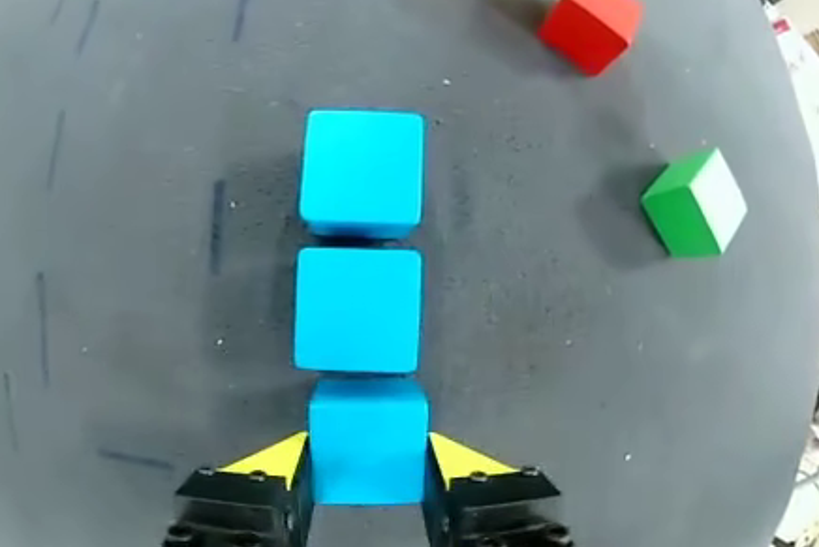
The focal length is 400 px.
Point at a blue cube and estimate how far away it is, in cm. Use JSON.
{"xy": [363, 156], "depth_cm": 9.5}
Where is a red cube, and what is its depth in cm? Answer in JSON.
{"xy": [594, 21], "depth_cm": 10.0}
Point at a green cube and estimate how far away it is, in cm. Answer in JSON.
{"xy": [694, 203], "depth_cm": 10.0}
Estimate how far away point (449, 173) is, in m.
0.126
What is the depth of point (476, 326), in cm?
12.6
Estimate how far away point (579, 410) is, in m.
0.126
